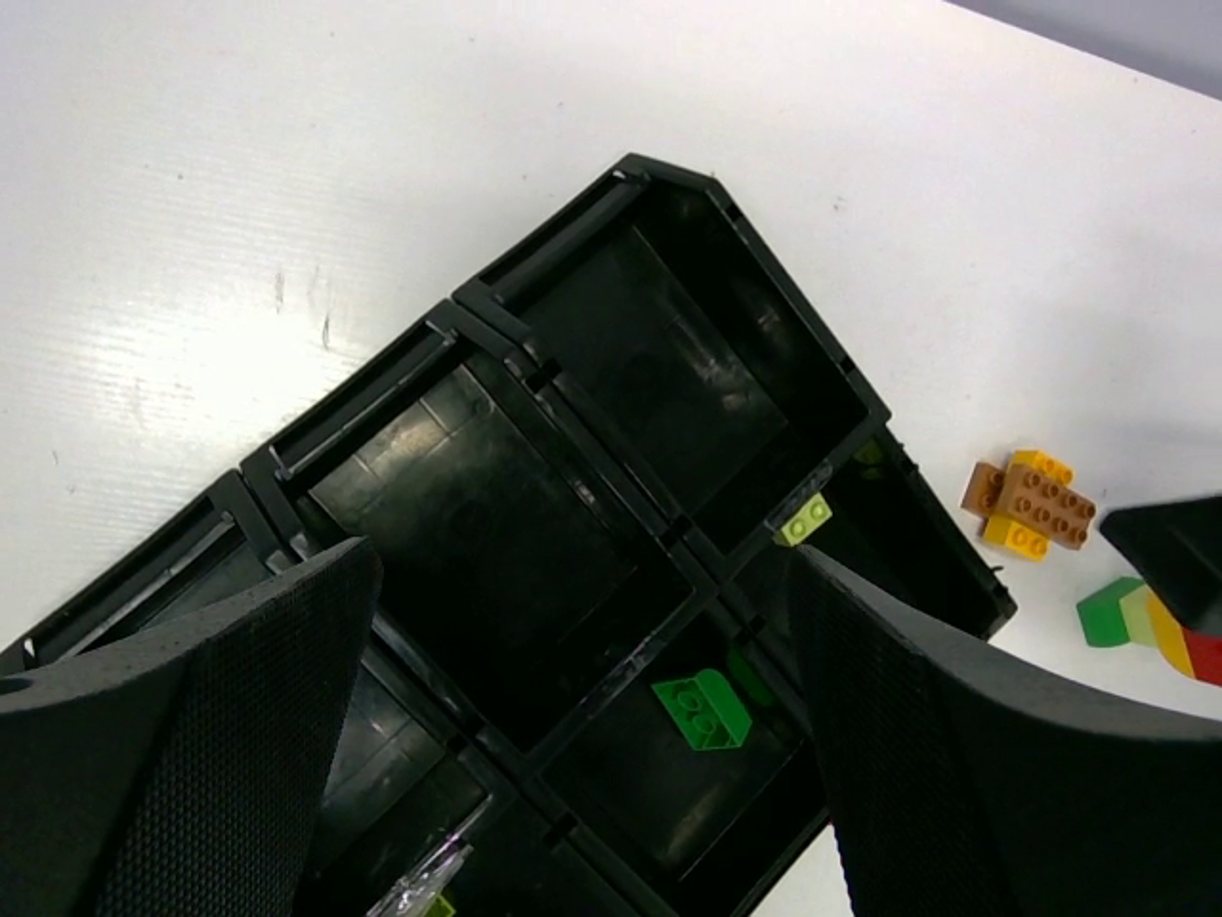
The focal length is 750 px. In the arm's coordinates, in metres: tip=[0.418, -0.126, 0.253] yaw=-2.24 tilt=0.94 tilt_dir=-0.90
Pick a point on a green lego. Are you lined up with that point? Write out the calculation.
Green lego: at (701, 705)
Going straight down, the gripper lands at: (456, 507)
Gap right in the image: about 0.128 m
Gap up in the image: about -0.104 m
Image right, in the arm's axes = (cos(yaw), sin(yaw)) = (cos(-2.24), sin(-2.24)) = (-0.620, -0.784)
Image up, in the arm's axes = (-sin(yaw), cos(yaw)) = (0.784, -0.620)
Move = gap right * image right + gap up * image up = 0.128 * (-0.620, -0.784) + (-0.104) * (0.784, -0.620) = (-0.161, -0.036) m
New position = tip + move = (0.418, -0.126) + (-0.161, -0.036) = (0.257, -0.162) m
Length of the move = sqrt((-0.161)^2 + (-0.036)^2) = 0.165 m
Lined up (within 0.02 m)? 0.165 >= 0.02, so no
